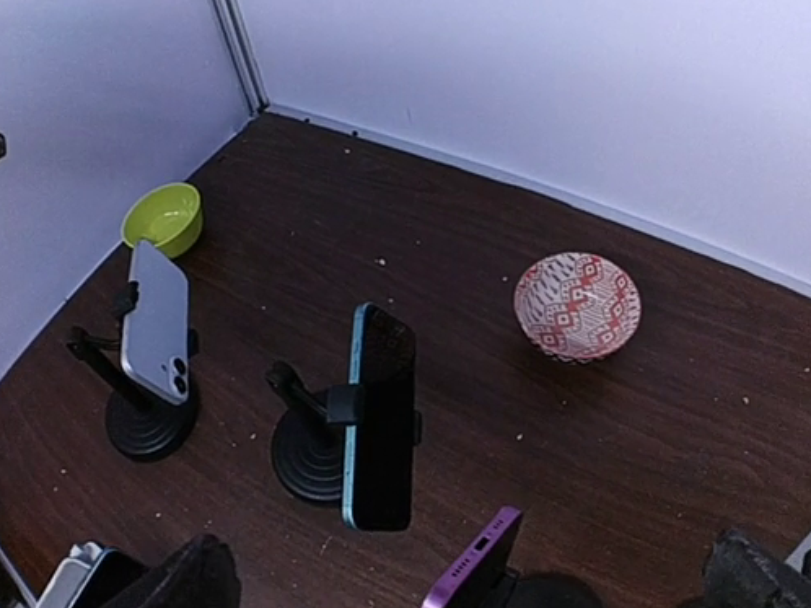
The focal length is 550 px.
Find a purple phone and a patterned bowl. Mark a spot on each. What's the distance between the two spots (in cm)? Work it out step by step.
Purple phone: pixel (453, 599), depth ≈ 16.7 cm
Patterned bowl: pixel (575, 300), depth ≈ 54.8 cm
Gap across the image ≈ 14.7 cm
Depth gap = 54.8 − 16.7 = 38.1 cm
Distance = √(gap across the image² + depth gap²) = √(14.7² + 38.1²) = 40.8 cm
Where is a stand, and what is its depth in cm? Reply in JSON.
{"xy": [308, 439], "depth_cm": 46.5}
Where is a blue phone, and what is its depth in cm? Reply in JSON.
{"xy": [380, 442], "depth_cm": 33.7}
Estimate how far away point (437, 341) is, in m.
0.548
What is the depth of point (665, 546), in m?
0.403
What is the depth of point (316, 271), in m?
0.614
